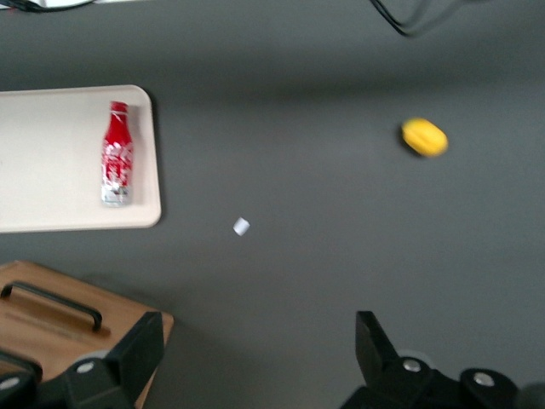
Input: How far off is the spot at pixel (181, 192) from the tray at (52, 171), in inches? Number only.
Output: 10.1
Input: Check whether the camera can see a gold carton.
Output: No.
